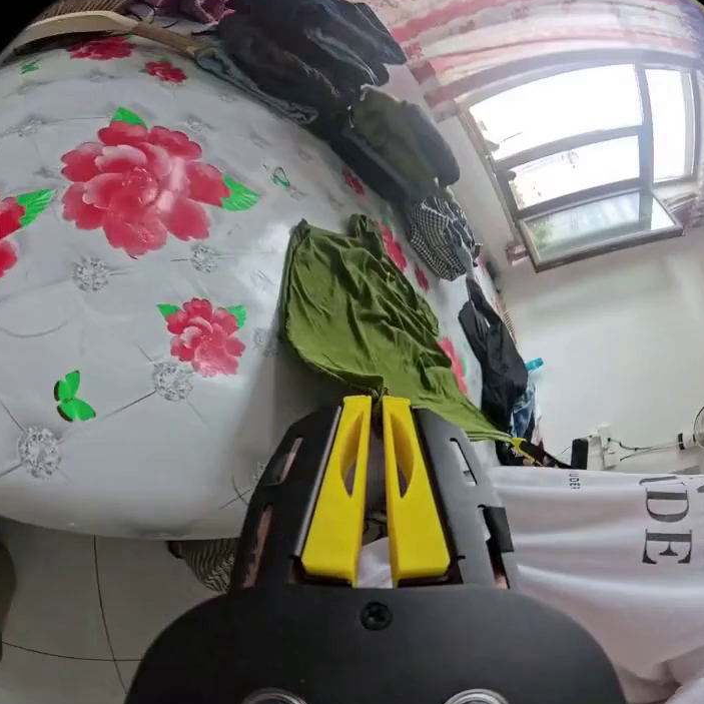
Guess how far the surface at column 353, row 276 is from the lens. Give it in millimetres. Roughly 475 millimetres.
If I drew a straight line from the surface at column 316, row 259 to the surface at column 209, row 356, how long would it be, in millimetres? Roughly 245 millimetres.
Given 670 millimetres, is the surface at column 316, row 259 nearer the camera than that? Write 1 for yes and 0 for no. 1
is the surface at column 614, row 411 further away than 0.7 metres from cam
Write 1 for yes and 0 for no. 1
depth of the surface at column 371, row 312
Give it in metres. Roughly 0.476 metres.
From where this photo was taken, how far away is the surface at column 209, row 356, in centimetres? Roughly 26.1 centimetres.
